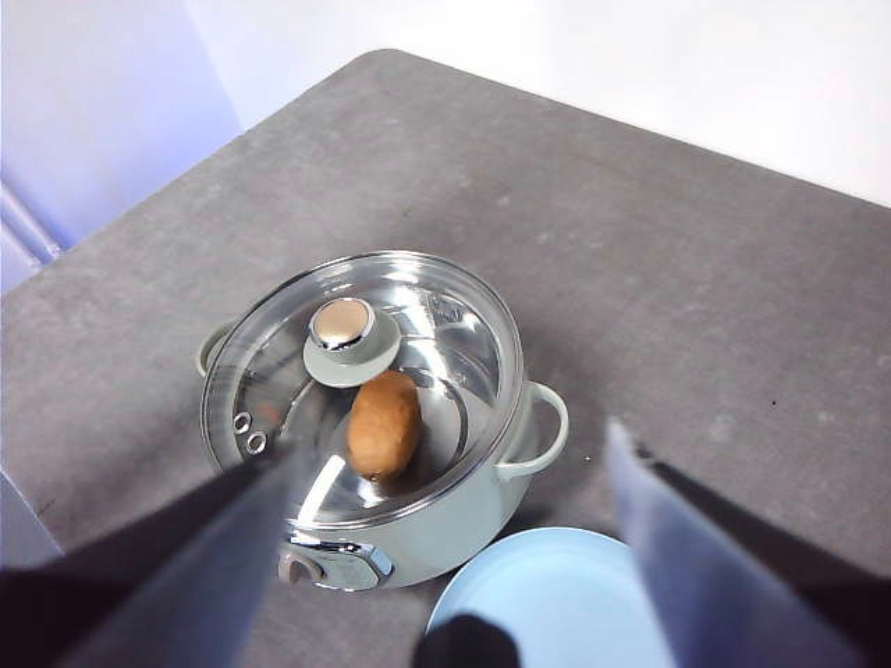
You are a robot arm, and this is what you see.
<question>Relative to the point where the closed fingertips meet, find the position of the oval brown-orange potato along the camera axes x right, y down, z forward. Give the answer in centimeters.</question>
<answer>(-5.4, 3.9, 33.8)</answer>
